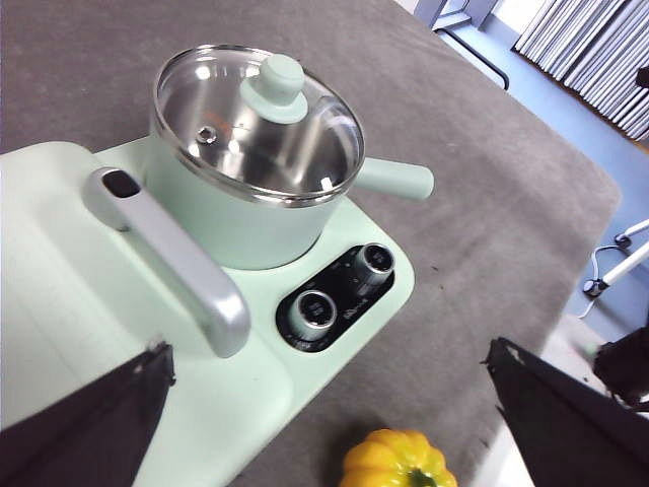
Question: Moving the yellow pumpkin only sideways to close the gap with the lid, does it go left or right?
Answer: left

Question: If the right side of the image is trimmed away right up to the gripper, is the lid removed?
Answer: no

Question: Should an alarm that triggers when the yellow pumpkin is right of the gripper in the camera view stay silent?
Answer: no

